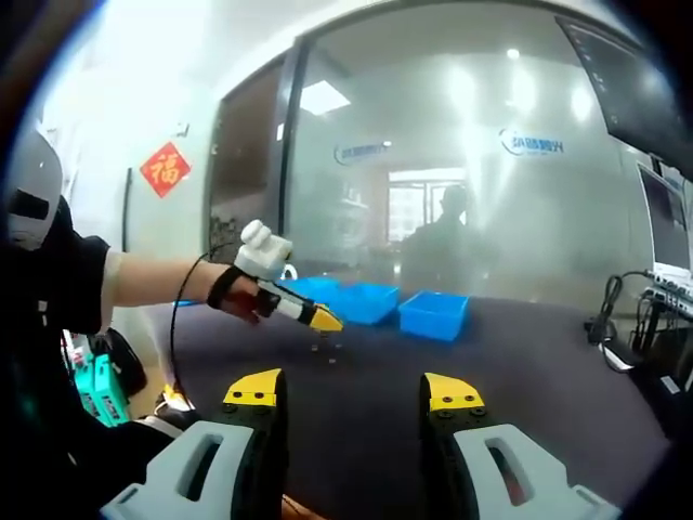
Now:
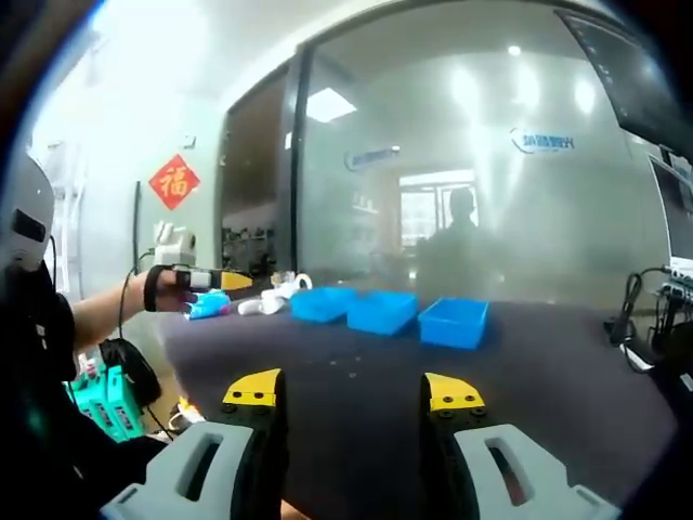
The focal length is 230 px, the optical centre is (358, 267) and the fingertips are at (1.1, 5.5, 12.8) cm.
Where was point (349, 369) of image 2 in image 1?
[328, 355]
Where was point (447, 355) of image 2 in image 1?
[426, 346]
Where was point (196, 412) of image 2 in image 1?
[182, 400]
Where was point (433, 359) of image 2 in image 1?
[412, 348]
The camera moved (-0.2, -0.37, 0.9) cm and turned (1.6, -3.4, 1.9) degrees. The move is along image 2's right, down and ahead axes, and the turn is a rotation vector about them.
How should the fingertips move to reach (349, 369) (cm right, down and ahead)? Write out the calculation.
In image 1: (328, 355)
Lens distortion: small
Corrected for the turn = (328, 355) rotated by (-1.6, 3.4, -1.9) degrees = (345, 363)
Disparity in y = 363 − 369 = -6 px, too small to triangulate
Depth ≈ 31.8 cm
Right of the camera ≈ -1.4 cm
Down from the camera ≈ 15.0 cm
From the fingertips = (right, down, depth) − fingertips = (-1.4, 15.0, 31.8) − (1.1, 5.5, 12.8) = (-2.5, 9.5, 19.0) cm
If I closed now, would that point be between the fingertips? no
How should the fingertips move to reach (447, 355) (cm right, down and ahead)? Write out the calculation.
In image 1: (426, 346)
Lens distortion: too large to triangulate
Depth ≈ 33.5 cm
Right of the camera ≈ 14.5 cm
Down from the camera ≈ 14.3 cm
From the fingertips = (right, down, depth) − fingertips = (14.5, 14.3, 33.5) − (1.1, 5.5, 12.8) = (13.4, 8.8, 20.7) cm
If I closed now, would that point be between the fingertips? no
